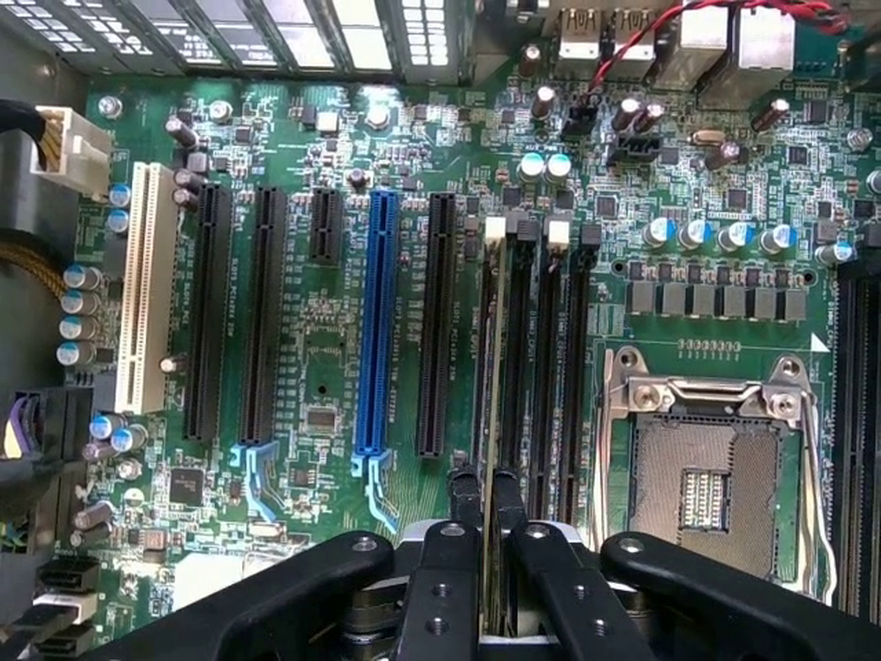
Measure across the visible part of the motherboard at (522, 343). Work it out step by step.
Actual size: about 26.6 cm
Opposite edges: (81, 361), (833, 332)
Apparent size = sqrt((833 - 81)^2 + (361 - 332)^2) = 753 px
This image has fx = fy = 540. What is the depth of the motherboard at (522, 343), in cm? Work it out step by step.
Distance from the camera = focal length * actual size / apparent size = 540 * 26.6 / 753 = 19.1 cm
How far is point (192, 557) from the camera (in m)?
0.19
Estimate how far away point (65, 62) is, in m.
0.19
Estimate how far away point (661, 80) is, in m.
0.19
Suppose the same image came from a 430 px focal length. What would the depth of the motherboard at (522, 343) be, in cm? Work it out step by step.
Distance from the camera = focal length * actual size / apparent size = 430 * 26.6 / 753 = 15.2 cm
